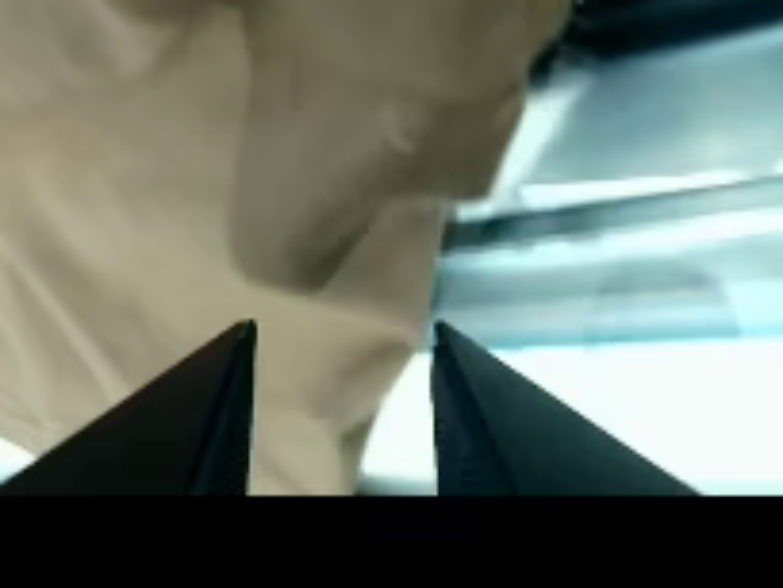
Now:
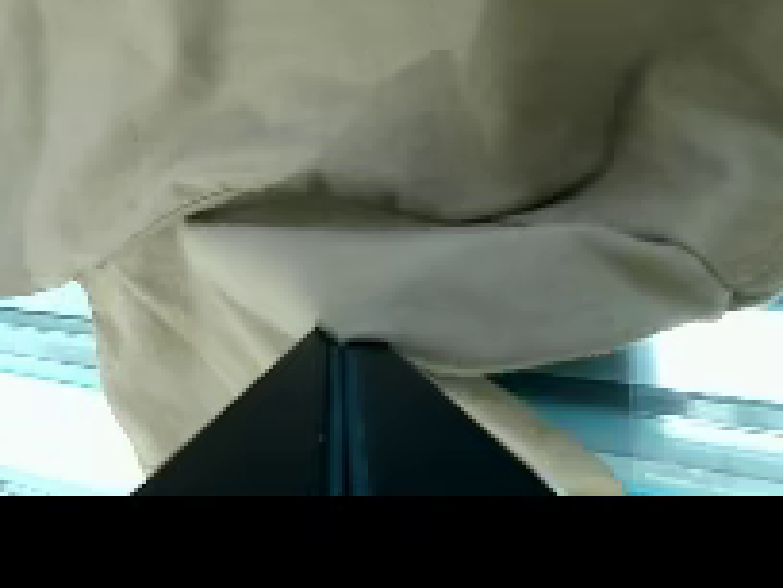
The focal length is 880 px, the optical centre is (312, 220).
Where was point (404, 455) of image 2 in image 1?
on the gripper
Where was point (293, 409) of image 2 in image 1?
on the gripper
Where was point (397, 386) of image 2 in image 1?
on the gripper
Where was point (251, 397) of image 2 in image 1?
on the gripper
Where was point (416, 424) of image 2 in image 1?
on the gripper
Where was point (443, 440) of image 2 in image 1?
on the gripper
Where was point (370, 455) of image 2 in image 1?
on the gripper
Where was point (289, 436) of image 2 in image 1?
on the gripper
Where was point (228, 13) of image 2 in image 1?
out of view
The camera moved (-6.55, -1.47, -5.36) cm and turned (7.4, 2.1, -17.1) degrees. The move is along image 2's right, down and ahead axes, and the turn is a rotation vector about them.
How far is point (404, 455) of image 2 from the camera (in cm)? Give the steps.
Match in image 1: it moves with the camera, so can't triangulate
Depth ≈ 11.2 cm
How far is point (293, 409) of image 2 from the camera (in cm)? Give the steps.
Match in image 1: it moves with the camera, so can't triangulate
Depth ≈ 12.5 cm
